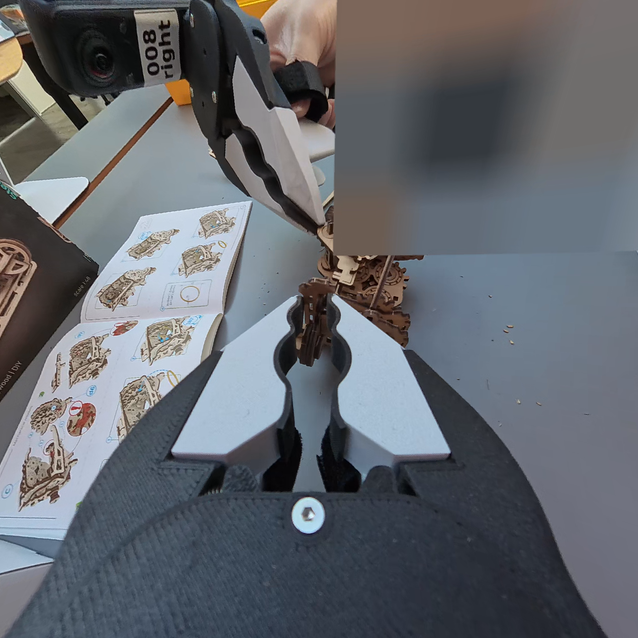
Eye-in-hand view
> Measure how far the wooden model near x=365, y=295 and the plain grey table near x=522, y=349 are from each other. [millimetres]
109 mm
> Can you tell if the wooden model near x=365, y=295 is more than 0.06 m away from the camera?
yes
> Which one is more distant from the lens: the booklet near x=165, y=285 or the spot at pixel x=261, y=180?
the booklet near x=165, y=285
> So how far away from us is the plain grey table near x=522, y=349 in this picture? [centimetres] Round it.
18 cm
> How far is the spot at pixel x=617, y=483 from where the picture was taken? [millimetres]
134 mm
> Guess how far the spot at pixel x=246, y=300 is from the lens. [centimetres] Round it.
24 cm
